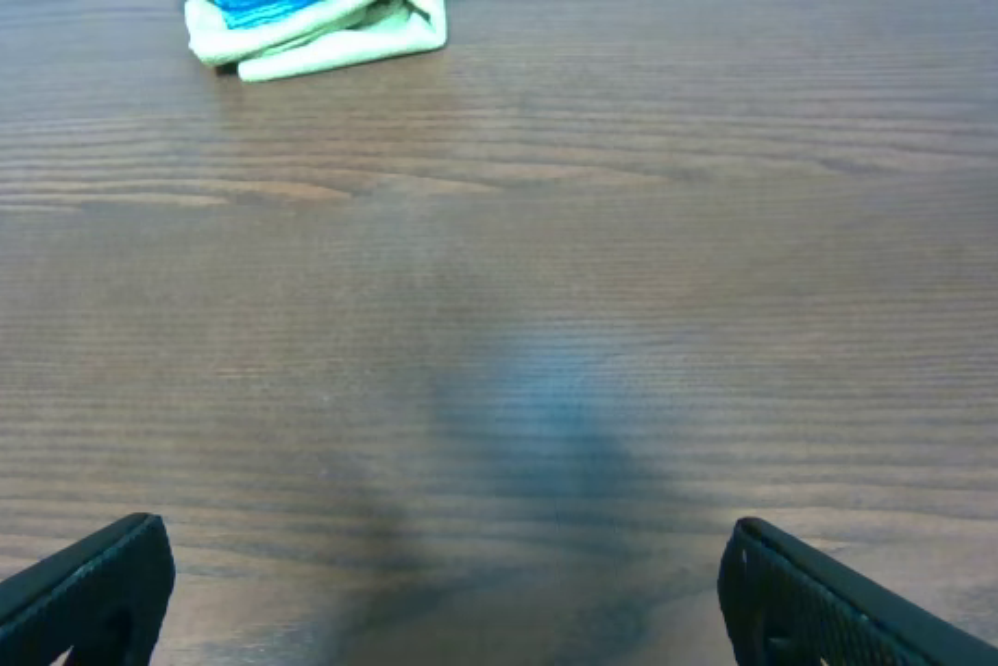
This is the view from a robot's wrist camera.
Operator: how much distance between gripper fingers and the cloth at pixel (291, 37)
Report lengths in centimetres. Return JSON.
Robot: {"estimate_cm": 34.8}
